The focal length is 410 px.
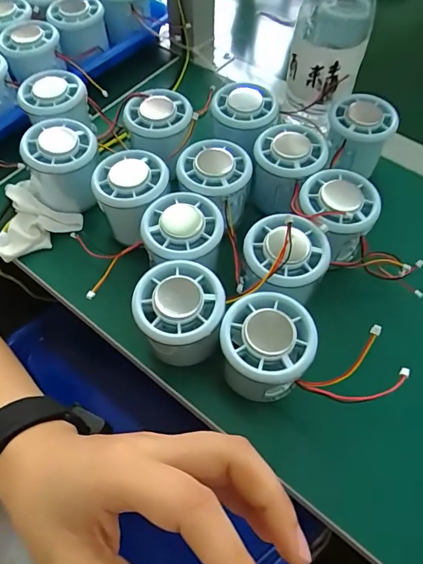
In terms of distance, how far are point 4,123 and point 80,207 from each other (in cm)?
12.3

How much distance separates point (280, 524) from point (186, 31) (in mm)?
453

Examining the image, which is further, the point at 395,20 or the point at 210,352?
the point at 395,20

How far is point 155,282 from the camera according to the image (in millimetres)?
265

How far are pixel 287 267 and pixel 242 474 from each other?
5.36 inches

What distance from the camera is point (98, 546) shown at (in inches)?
7.03

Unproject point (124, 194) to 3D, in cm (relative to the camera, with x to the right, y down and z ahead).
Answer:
(-6.3, -6.4, 29.9)

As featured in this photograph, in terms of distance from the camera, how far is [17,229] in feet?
1.124

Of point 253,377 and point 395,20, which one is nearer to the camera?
point 253,377

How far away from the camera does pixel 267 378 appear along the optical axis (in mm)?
234

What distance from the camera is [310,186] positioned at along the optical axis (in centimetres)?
30.5

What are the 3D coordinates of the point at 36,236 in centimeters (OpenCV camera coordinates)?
(-14.6, -3.8, 34.5)

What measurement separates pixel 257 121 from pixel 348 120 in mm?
74

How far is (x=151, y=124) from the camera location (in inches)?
13.17

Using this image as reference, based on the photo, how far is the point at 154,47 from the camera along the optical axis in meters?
0.479

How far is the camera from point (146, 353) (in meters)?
0.295

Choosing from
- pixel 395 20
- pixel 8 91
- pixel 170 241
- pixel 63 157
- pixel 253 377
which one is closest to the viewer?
pixel 253 377

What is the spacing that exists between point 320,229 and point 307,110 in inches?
5.50

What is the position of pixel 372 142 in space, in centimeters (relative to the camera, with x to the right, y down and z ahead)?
(13.0, -11.3, 33.5)

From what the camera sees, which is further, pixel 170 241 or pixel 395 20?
pixel 395 20

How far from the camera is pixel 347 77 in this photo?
1.084 feet

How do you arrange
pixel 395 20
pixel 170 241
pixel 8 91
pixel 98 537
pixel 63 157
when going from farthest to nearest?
pixel 395 20
pixel 8 91
pixel 63 157
pixel 170 241
pixel 98 537

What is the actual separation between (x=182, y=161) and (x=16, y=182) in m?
0.154
